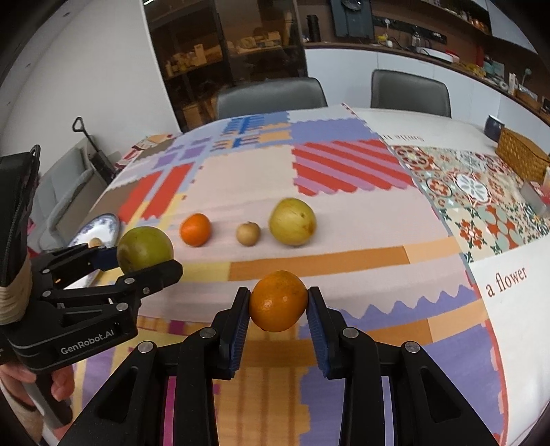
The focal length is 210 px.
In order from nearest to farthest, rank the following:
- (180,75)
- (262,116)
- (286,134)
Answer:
(286,134) → (262,116) → (180,75)

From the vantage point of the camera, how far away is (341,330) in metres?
0.075

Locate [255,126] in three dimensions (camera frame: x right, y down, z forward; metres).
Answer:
(-0.061, -0.301, 0.520)

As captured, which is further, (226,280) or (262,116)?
(262,116)

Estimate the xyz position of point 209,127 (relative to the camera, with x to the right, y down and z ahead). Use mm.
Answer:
(-223, -355, 598)

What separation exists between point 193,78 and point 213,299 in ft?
4.563

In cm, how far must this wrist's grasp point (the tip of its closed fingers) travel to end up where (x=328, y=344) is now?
6.4

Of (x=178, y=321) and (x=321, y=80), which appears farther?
(x=321, y=80)

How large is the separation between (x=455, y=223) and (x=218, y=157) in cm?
44.5

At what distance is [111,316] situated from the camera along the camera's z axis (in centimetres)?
7.0

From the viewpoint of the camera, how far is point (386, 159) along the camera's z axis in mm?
323

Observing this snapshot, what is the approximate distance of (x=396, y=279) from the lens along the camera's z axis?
0.603ft

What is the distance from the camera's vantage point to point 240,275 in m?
0.216

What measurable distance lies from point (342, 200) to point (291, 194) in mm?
71

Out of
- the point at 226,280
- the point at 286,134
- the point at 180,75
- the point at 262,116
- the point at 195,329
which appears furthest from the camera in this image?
the point at 180,75

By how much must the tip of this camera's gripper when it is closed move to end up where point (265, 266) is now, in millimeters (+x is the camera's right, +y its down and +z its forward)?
(-14, -6, 90)

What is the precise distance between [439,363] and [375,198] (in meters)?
0.215

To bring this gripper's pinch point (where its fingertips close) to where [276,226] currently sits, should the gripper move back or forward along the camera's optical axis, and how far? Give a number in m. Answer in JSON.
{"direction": "forward", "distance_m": 0.080}

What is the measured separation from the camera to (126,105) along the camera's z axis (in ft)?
3.833

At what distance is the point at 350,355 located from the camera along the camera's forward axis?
6.4 centimetres

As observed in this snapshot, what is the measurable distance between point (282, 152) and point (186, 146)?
12.29 inches

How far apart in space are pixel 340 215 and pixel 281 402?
0.211m

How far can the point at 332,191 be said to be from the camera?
283 millimetres

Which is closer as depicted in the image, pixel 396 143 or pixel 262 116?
pixel 396 143

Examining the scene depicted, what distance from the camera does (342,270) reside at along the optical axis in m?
0.202

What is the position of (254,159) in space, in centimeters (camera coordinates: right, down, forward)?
(-4.6, -14.6, 38.1)

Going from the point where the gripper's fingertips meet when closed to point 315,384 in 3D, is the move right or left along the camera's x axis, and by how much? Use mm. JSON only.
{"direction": "right", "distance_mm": 28}
